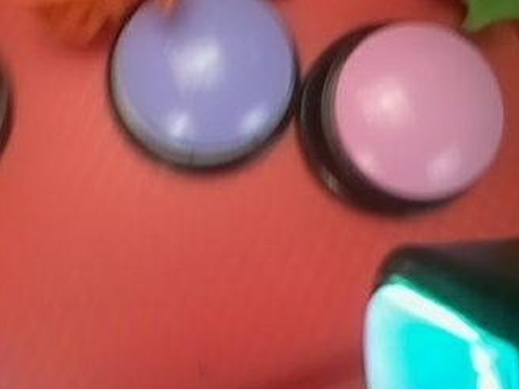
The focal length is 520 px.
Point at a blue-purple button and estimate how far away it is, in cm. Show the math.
Location: (203, 71)
Opposite edges: (116, 109), (290, 42)
Apparent span = √((290 − 116)² + (109 − 42)²) = 186 px
Physical span ≈ 7.8 cm
Depth = focal length × physical span / apparent span = 520 × 7.8 / 186 = 21.8 cm
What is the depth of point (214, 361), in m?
0.231
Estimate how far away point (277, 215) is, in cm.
23.9
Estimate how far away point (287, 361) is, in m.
0.231
